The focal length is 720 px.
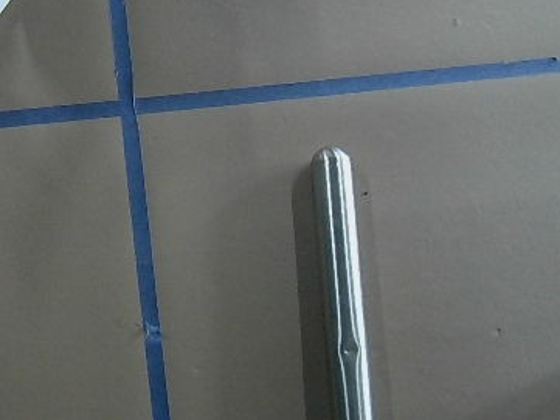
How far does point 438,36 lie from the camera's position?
45.4 cm

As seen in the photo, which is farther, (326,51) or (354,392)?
(326,51)

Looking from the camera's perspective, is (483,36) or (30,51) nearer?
(30,51)

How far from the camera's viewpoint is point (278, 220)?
43.2 centimetres

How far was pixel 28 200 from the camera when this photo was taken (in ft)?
1.369

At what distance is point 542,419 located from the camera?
438 millimetres

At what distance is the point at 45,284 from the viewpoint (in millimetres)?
414

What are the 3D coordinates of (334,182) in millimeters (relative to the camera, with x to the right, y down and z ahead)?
(32, -16, 423)

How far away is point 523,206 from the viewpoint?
0.449 m

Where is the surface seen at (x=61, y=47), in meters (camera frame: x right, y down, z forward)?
(-0.130, -0.097, 0.428)

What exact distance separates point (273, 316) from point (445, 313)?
0.104 m

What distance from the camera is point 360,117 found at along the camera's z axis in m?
0.444

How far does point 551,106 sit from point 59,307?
1.060ft

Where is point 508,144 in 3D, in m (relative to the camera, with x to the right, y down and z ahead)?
(0.140, -0.040, 0.452)

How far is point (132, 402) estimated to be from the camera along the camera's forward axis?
1.353 feet

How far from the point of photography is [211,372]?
0.419 metres

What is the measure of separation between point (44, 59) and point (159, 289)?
0.152 metres

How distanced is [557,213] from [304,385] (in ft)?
0.616

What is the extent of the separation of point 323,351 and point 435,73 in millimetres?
183

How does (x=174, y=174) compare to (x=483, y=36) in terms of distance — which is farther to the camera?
(x=483, y=36)

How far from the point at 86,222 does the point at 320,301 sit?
0.146 metres
